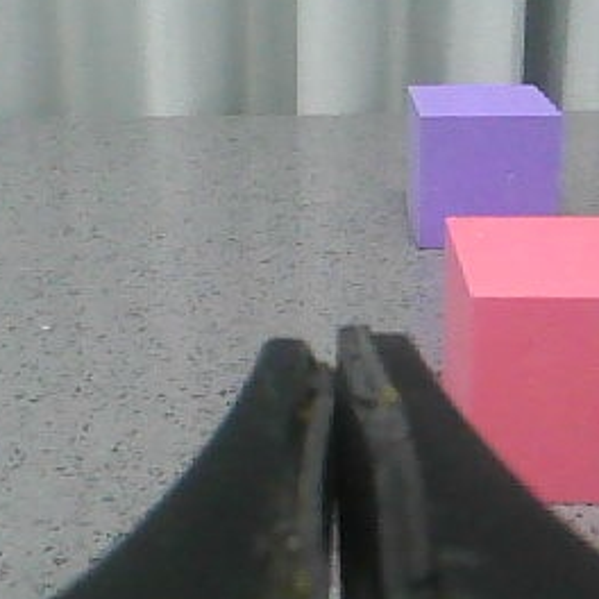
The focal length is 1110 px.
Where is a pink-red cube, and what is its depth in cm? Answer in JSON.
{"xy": [572, 314], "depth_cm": 28.7}
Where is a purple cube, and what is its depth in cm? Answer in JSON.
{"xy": [482, 139], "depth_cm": 47.6}
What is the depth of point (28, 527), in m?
0.294
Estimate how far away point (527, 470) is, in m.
0.302
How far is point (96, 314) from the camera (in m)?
0.423
